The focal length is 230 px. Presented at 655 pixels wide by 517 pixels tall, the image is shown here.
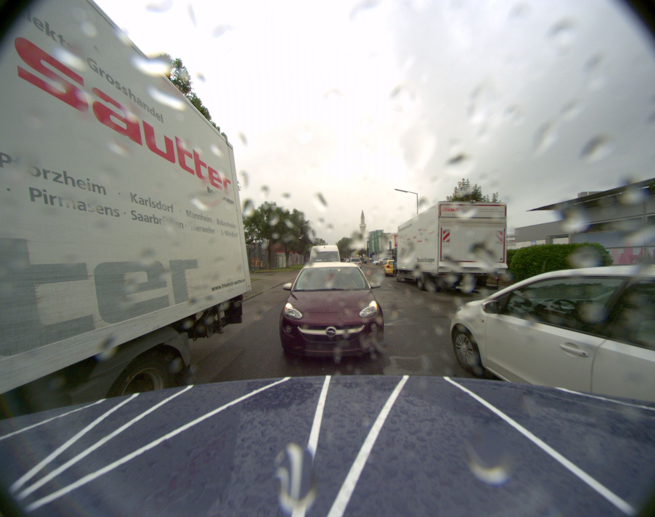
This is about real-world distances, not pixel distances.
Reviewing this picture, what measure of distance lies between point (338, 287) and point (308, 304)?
5.22 feet

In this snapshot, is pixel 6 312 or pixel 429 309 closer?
pixel 6 312

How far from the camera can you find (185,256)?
8.75 feet

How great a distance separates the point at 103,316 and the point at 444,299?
9.73 m

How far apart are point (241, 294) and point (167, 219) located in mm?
1880

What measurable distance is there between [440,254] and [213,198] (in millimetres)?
7940

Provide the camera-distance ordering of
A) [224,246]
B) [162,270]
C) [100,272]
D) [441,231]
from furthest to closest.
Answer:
[441,231] → [224,246] → [162,270] → [100,272]

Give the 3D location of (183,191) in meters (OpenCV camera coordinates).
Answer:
(-1.72, -0.82, 2.72)

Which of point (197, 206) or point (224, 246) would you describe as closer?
point (197, 206)

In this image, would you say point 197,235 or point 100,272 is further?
point 197,235

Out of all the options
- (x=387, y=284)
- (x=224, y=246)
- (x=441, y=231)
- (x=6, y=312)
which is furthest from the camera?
(x=387, y=284)

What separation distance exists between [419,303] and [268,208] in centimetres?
2522

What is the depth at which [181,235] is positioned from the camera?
2.61 metres

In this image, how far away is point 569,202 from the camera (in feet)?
47.9

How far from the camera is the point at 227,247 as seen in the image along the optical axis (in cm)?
363

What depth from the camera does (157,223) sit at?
2244mm

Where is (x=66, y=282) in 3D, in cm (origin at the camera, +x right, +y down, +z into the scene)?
(-166, 13, 146)

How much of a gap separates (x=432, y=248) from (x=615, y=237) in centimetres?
1344

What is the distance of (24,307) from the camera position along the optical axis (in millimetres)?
1246

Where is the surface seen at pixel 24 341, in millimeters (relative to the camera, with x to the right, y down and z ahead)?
(-1639, 435, 1241)

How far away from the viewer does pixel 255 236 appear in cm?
3183

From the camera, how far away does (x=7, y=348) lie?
46.0 inches

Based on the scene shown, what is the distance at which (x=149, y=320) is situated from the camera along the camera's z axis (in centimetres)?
203
